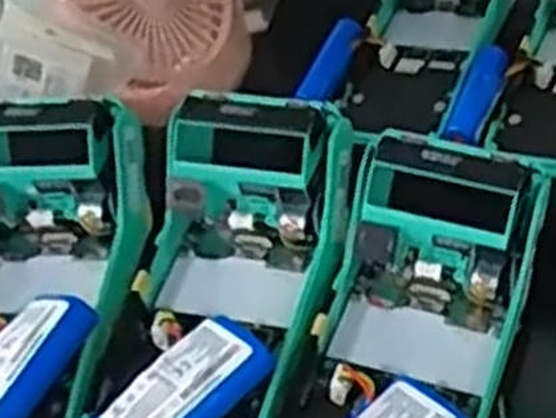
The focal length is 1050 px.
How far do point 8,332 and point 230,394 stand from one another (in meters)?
0.096

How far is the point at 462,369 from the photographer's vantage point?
0.419 metres

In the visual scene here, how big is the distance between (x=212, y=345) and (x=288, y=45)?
41.3 cm

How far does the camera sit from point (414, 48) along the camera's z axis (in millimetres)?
653

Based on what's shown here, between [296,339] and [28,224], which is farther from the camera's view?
[28,224]

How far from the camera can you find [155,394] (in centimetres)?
40.3

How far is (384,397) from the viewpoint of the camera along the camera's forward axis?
1.266 feet

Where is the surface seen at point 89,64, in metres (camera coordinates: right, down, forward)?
(-0.112, -0.086, 0.651)

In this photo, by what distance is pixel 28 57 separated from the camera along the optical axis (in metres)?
0.631

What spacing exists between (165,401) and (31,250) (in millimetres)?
134

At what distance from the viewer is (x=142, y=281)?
456 millimetres

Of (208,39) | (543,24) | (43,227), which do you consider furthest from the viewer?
(208,39)

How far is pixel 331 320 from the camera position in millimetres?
434

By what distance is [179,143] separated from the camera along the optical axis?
18.27 inches

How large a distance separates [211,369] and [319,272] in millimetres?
69

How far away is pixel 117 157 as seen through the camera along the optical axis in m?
0.478

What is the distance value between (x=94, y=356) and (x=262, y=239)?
0.090 meters

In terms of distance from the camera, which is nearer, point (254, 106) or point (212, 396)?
point (212, 396)

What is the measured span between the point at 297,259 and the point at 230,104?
7.4 centimetres

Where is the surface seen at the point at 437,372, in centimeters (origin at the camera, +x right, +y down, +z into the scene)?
(6.5, 6.7, 42.2)

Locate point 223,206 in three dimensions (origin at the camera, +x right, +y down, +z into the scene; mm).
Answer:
(-24, -1, 468)

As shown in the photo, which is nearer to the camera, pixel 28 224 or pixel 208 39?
pixel 28 224

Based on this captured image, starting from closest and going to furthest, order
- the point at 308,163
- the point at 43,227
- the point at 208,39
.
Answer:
the point at 308,163 < the point at 43,227 < the point at 208,39
